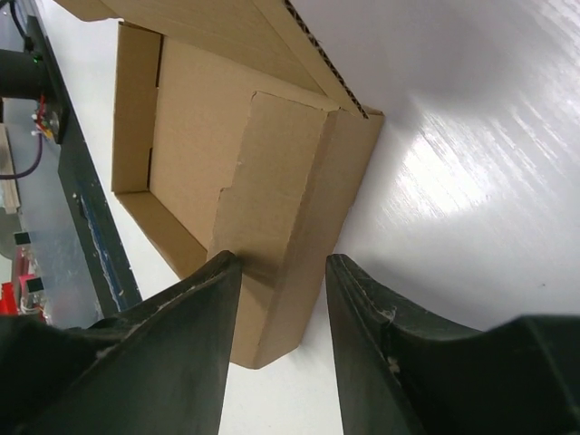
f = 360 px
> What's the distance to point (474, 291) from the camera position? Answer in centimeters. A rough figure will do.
13 cm
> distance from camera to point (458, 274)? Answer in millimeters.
130 mm
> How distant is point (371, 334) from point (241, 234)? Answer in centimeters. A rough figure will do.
8 cm
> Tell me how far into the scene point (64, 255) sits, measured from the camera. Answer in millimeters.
576 mm
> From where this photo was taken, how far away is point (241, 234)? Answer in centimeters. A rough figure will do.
15 cm
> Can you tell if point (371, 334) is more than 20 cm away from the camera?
No
